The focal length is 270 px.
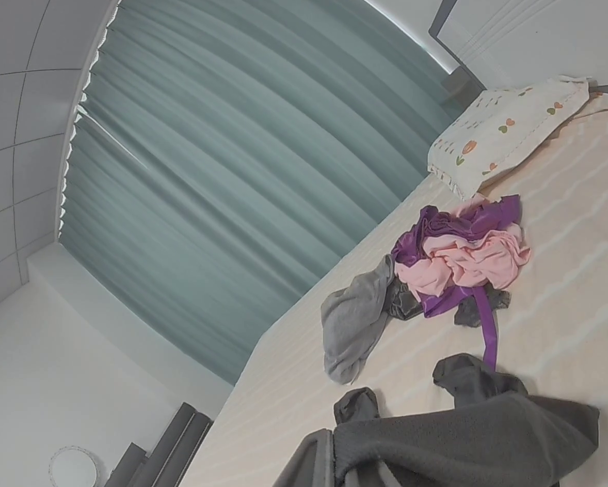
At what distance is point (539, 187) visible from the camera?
40.3 centimetres

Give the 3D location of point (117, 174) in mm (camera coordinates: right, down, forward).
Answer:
(-1553, -627, 2029)

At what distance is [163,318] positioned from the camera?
261.4 cm

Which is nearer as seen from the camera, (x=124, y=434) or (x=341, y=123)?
(x=341, y=123)

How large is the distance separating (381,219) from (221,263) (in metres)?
1.274

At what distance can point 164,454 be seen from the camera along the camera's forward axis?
1.858 meters

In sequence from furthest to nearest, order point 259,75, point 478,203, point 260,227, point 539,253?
point 260,227, point 259,75, point 478,203, point 539,253

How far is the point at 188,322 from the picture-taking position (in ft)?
8.309

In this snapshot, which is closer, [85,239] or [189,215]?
[189,215]

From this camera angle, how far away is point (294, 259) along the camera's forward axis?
1.937 meters

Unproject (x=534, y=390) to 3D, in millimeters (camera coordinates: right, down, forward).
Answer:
(233, 138, 184)

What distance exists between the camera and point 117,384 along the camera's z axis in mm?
2301

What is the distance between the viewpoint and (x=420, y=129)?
4.668 feet

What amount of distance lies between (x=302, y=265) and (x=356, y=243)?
433mm

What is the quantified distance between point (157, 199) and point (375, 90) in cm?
173.1

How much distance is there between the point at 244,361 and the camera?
258.3cm

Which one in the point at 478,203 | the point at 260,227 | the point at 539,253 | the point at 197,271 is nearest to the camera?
the point at 539,253

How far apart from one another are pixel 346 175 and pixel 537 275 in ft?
4.639

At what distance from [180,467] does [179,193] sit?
2410 millimetres

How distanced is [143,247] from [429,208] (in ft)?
8.127

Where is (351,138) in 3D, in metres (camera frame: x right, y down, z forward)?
(0.269, -0.620, 1.538)

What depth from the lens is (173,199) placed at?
199.0 centimetres

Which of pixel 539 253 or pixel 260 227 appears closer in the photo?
pixel 539 253
